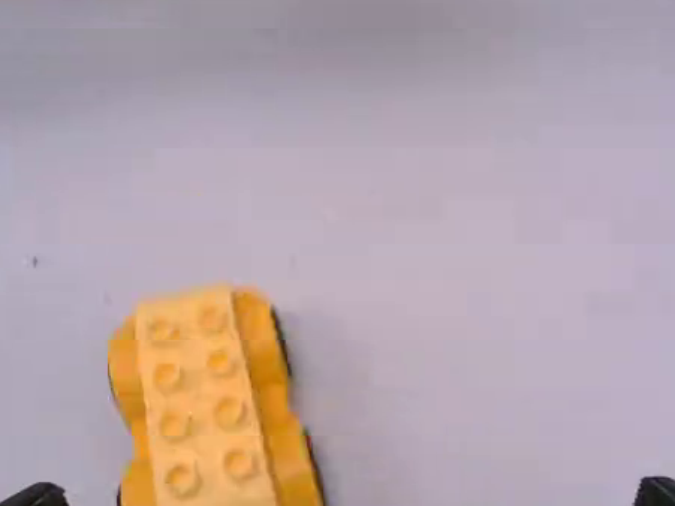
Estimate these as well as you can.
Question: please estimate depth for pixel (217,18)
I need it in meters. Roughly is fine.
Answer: approx. 0.36 m

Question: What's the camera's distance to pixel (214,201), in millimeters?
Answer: approx. 276 mm

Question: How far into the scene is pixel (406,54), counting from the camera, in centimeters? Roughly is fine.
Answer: approx. 34 cm

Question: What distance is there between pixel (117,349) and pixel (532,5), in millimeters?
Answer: approx. 312 mm

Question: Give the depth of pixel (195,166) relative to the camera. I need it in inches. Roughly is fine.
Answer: approx. 11 in

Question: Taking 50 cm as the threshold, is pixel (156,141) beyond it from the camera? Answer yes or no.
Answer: no

